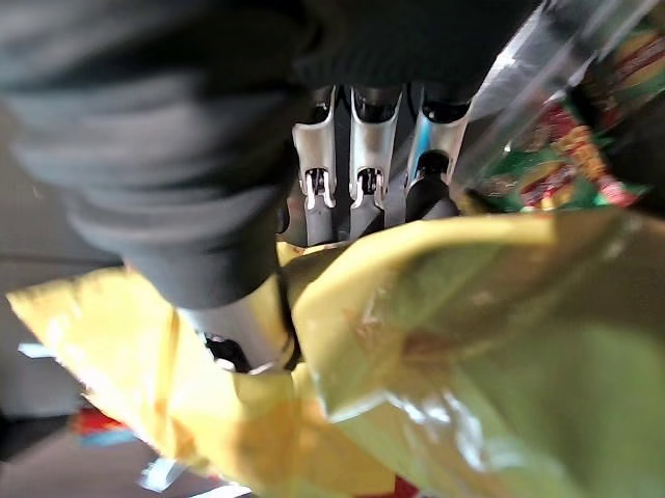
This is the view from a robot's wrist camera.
please estimate depth for point (291, 162)
Give it in centimetres. No need to be exact.
Answer: 8 cm
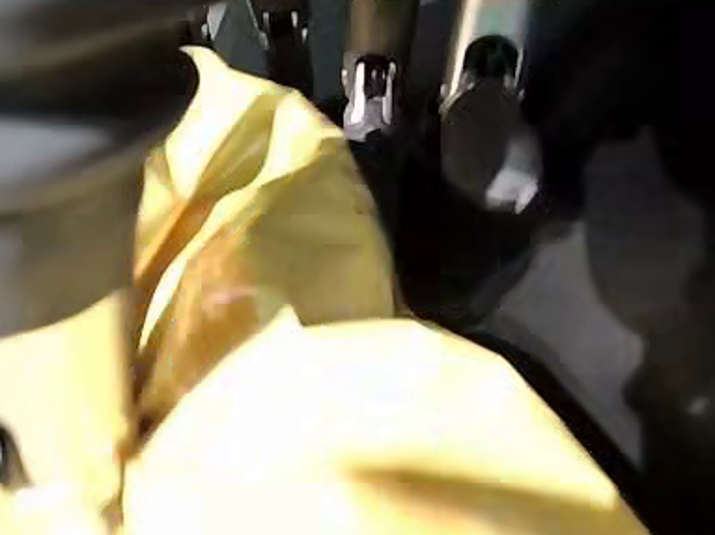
please estimate depth for point (10, 282)
Give it in centimetres. No need to be exact.
Answer: 8 cm
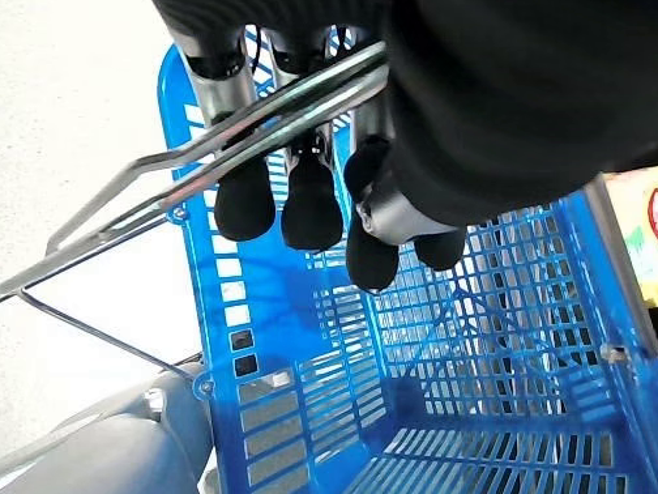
please estimate depth for point (353, 264)
Give it in centimetres. No need to be exact.
Answer: 14 cm
